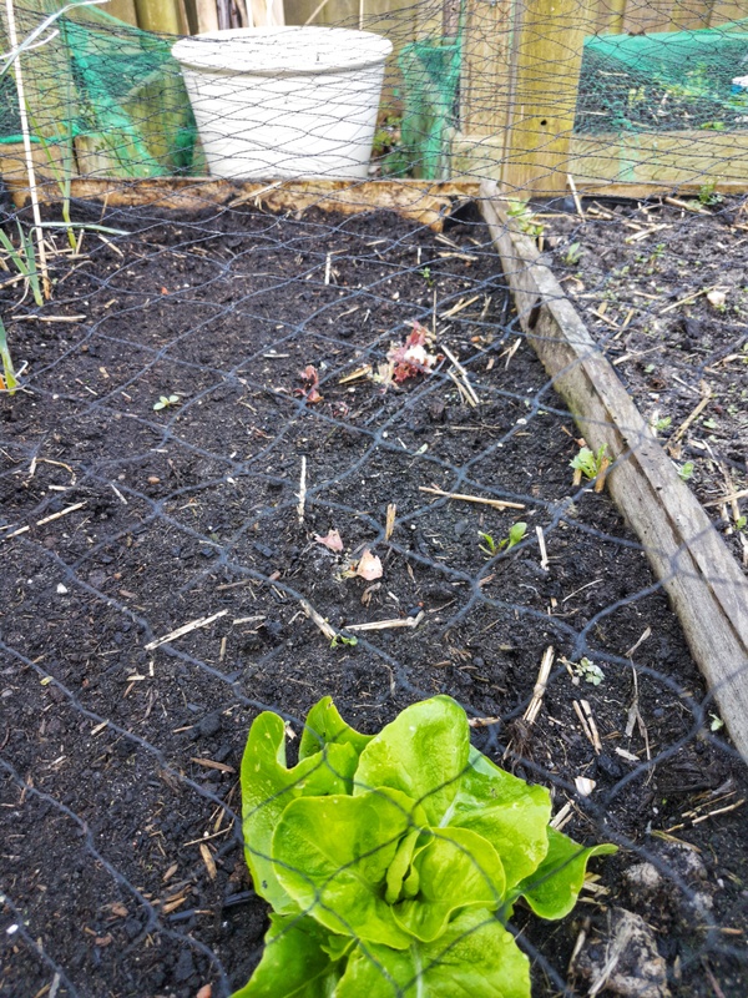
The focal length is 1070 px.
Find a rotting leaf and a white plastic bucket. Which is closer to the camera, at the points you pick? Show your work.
Rotting leaf: at (413, 354), depth ≈ 136.5 cm
White plastic bucket: at (284, 99), depth ≈ 179.6 cm
Comparison: 136.5 < 179.6
Closer to the camera: rotting leaf
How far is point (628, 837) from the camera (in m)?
0.972
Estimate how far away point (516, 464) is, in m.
1.257
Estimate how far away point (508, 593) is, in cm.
112.0
